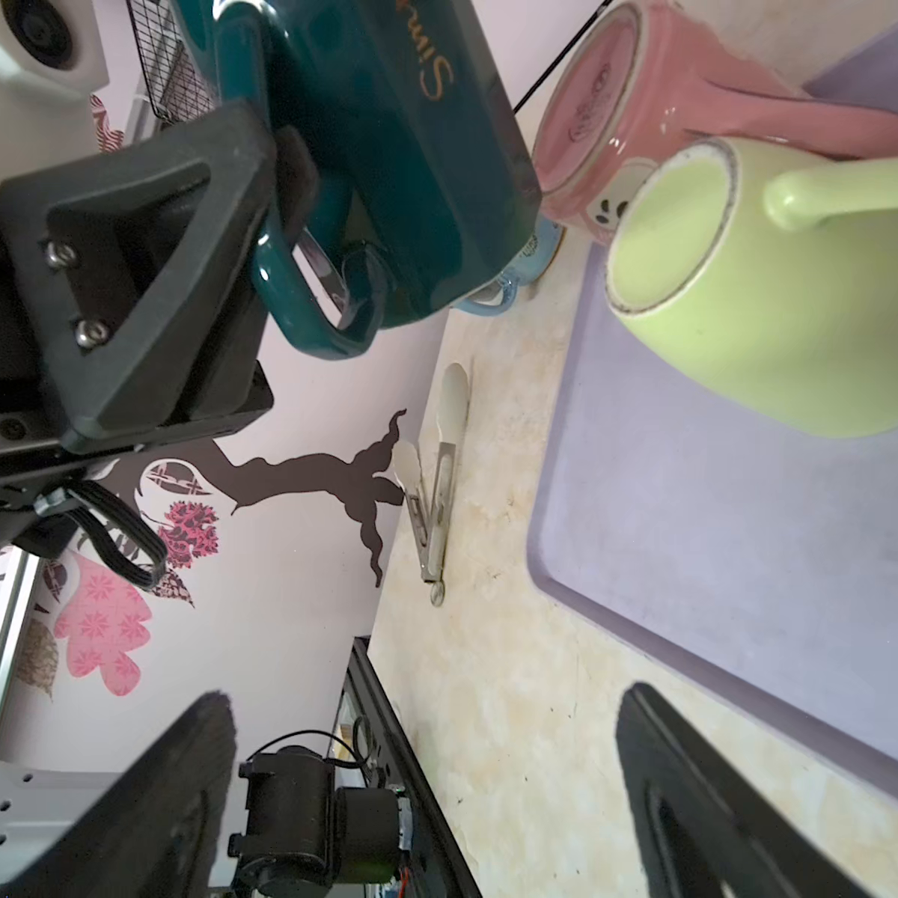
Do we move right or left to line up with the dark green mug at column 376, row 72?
Left.

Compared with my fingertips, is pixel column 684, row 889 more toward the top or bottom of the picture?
Bottom.

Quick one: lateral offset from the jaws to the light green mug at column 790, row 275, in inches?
Right 4.3 inches.

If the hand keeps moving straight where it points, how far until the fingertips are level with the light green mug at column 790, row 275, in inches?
3.7 inches.

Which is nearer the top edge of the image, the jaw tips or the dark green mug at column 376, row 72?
The dark green mug at column 376, row 72.

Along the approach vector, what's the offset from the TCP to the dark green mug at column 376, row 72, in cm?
9.1 centimetres.

